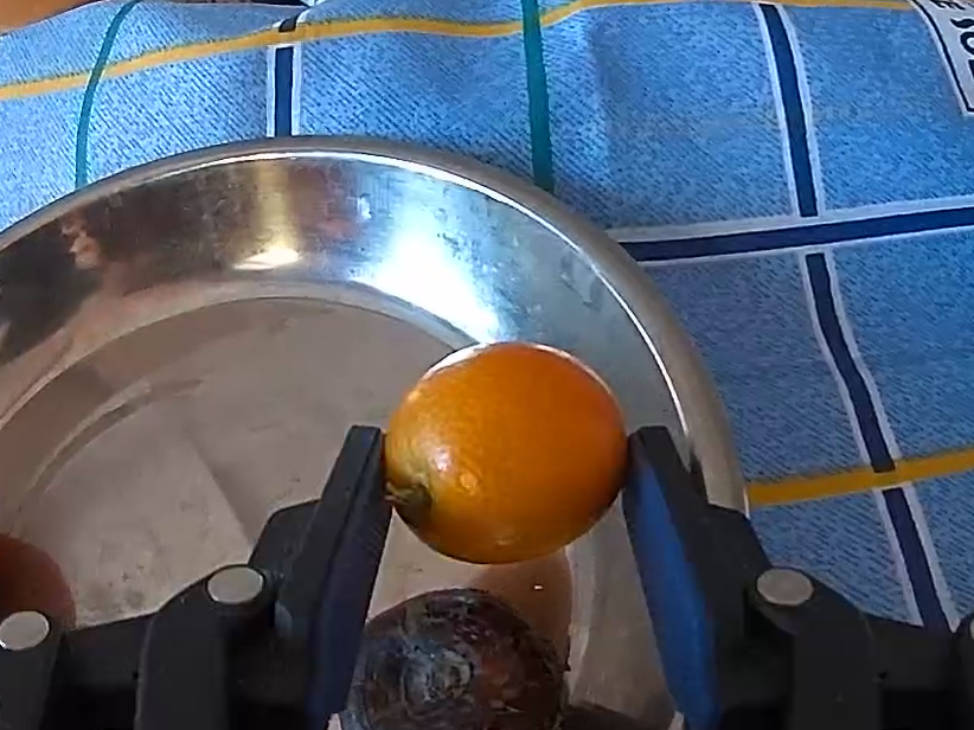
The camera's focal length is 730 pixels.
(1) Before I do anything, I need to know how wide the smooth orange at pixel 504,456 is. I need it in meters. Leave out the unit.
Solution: 0.036
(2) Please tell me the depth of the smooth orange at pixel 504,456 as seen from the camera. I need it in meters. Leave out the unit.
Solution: 0.100
